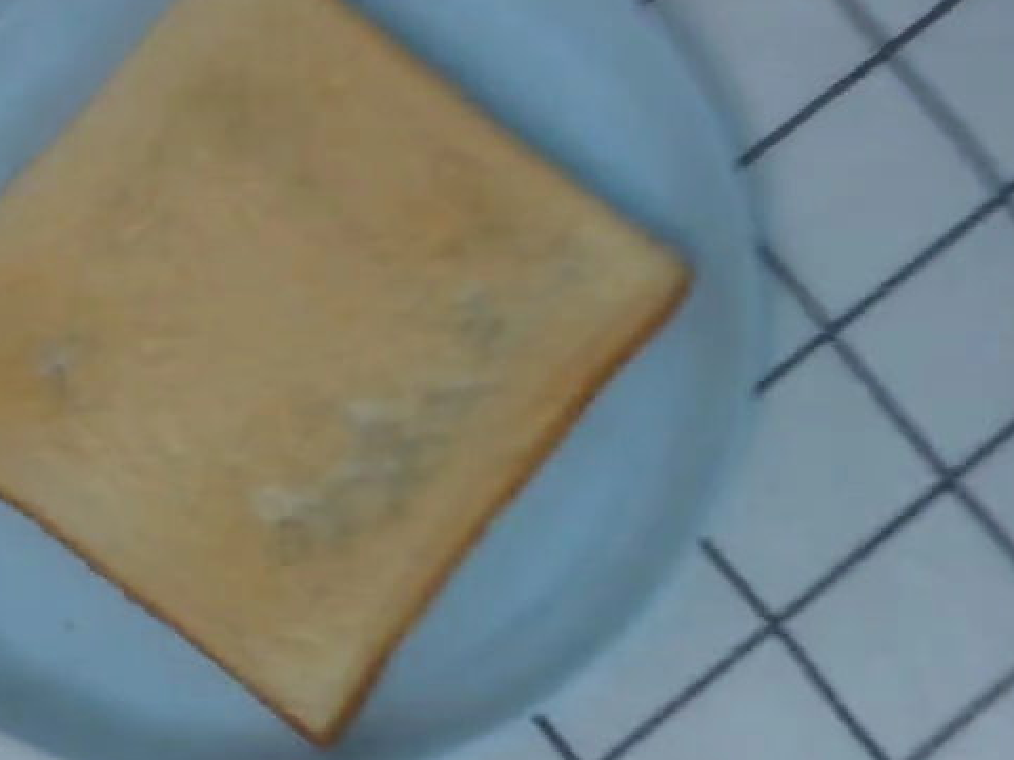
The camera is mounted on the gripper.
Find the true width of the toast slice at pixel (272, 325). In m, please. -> 0.108 m
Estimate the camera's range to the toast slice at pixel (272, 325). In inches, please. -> 13.6 in
